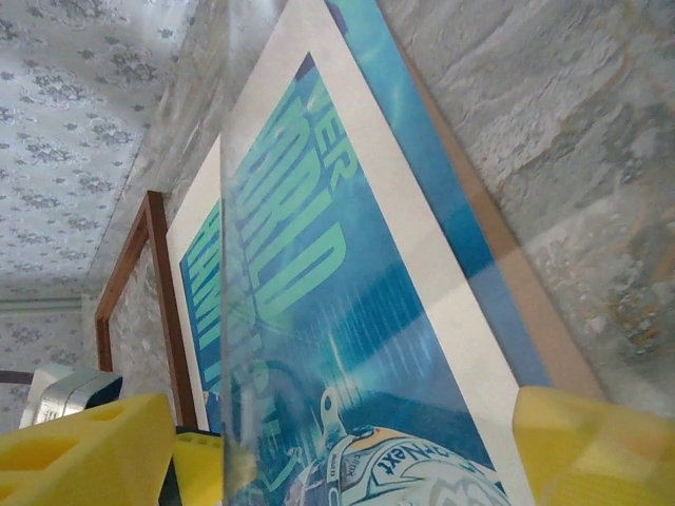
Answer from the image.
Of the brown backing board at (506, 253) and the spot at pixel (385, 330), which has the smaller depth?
the brown backing board at (506, 253)

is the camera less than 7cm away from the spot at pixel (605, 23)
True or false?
false

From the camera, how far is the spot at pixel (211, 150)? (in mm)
roughly 366mm

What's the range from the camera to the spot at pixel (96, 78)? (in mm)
roughly 463mm

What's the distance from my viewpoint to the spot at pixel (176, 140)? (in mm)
roughly 444mm

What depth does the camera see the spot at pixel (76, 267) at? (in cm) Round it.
roughly 81cm

